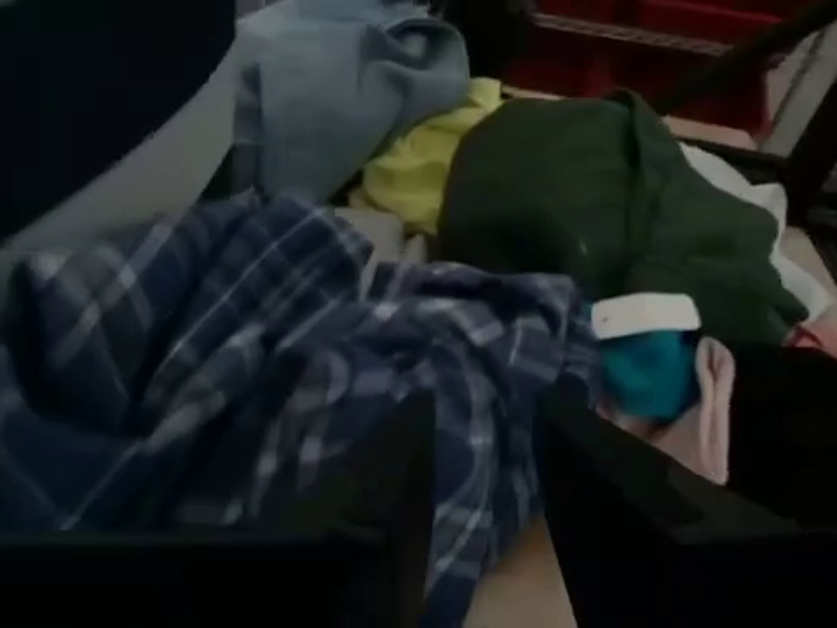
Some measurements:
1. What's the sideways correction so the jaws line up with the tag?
right: 3.7 in
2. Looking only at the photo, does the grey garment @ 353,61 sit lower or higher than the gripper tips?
higher
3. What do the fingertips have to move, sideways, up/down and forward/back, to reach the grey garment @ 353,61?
left: 3.0 in, up: 3.7 in, forward: 14.8 in
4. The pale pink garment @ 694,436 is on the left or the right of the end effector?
right
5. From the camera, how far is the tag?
roughly 11.4 in
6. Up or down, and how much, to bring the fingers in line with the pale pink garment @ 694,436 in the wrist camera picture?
down: 3.4 in
